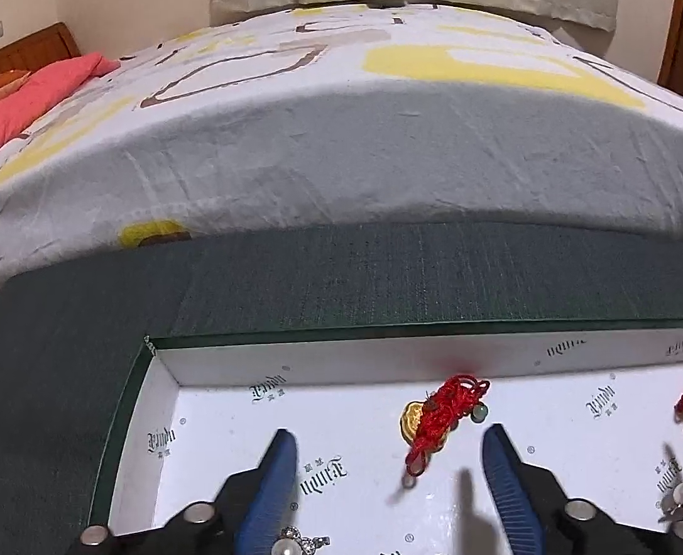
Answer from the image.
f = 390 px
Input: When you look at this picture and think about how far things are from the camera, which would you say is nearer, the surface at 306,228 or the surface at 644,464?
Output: surface at 644,464
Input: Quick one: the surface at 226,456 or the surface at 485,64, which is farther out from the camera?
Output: surface at 485,64
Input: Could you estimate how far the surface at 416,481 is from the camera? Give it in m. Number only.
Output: 0.126
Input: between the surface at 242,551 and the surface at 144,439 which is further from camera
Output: surface at 144,439
